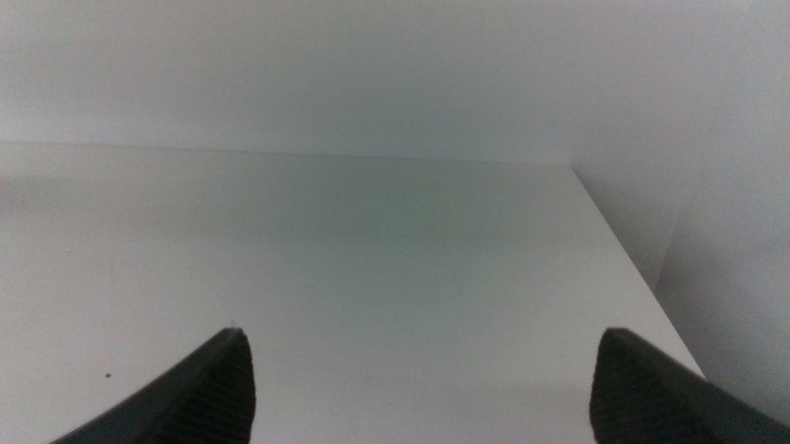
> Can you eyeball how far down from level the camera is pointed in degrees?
28
